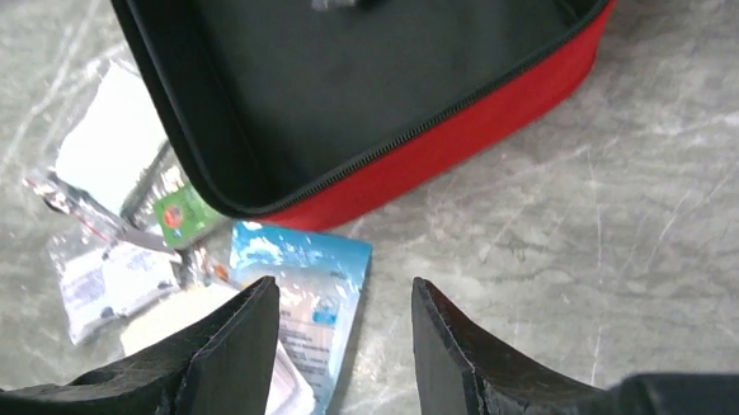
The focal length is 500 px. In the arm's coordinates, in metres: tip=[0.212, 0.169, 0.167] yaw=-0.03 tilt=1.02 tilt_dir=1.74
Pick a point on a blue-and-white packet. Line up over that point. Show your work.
Blue-and-white packet: pixel (307, 298)
Where the gripper would land: (438, 287)
Gap right in the picture ≈ -0.079 m
Gap up in the picture ≈ -0.007 m
Picture right, in the arm's axes = (cos(yaw), sin(yaw)) = (cos(-0.03), sin(-0.03)) = (1.000, -0.030)
Picture up, in the arm's axes = (-sin(yaw), cos(yaw)) = (0.030, 1.000)
Move = gap right × picture right + gap up × picture up = -0.079 × (1.000, -0.030) + (-0.007) × (0.030, 1.000) = (-0.079, -0.005) m
Goal = tip + move = (0.212, 0.169) + (-0.079, -0.005) = (0.133, 0.164) m
Length of the move = √((-0.079)² + (-0.005)²) = 0.079 m
Lined up to begin with (within 0.02 m)? 0.079 ≥ 0.02, so no
